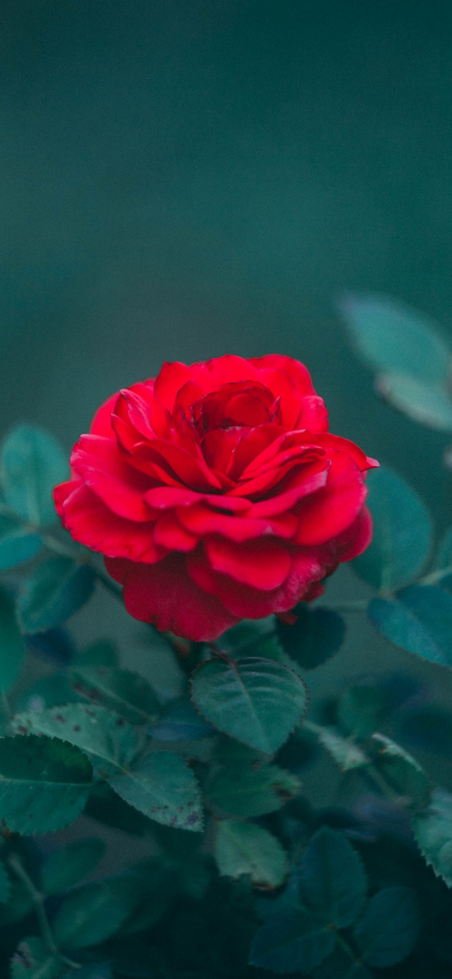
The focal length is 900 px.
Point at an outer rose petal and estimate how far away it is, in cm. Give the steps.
Pixel: (171, 599)
Edge pixels: (106, 562), (226, 629)
Size in pixels = √((226 − 106)² + (629 − 562)²) = 137 px
Actual size ≈ 2.4 cm
Depth = focal length × actual size / size in pixels = 900 × 2.4 / 137 = 15.8 cm
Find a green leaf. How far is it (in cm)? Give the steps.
Pixel: (394, 533)
Edge pixels: (392, 590), (395, 473)
Size in pixels = √((395 − 392)² + (590 − 473)²) = 117 px
Actual size ≈ 2.9 cm
Depth = focal length × actual size / size in pixels = 900 × 2.9 / 117 = 22.3 cm
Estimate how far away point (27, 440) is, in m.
0.244
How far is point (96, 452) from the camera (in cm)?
16.7
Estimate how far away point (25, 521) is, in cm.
23.6
